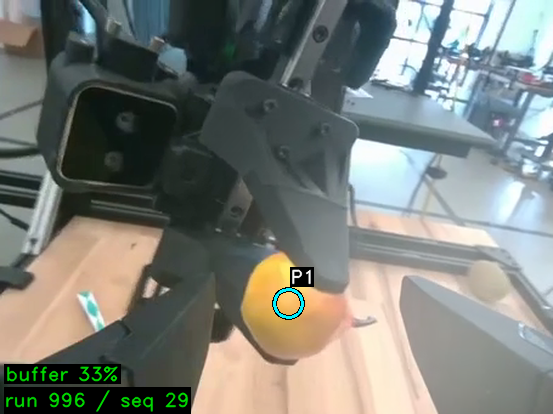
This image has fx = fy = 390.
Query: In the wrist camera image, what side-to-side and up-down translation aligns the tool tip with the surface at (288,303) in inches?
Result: 0.3 inches to the left, 0.1 inches down
